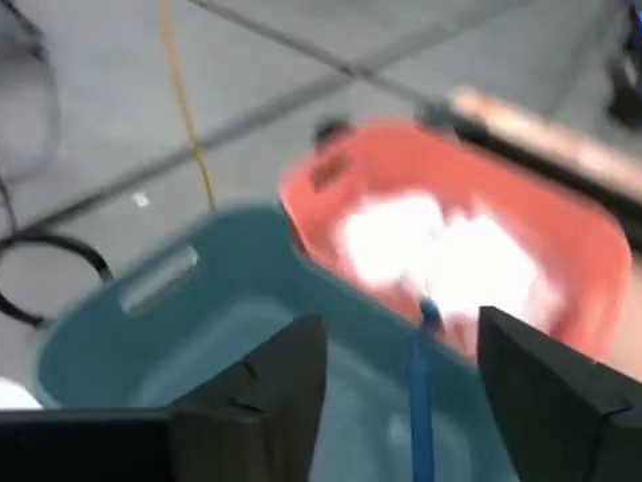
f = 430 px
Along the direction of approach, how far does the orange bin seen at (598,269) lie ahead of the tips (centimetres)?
15.6 cm or so.
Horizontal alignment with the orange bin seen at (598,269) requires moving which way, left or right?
Should be right.
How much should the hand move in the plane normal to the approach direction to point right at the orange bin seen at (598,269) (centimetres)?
Move 14.0 cm to the right and 5.2 cm down.
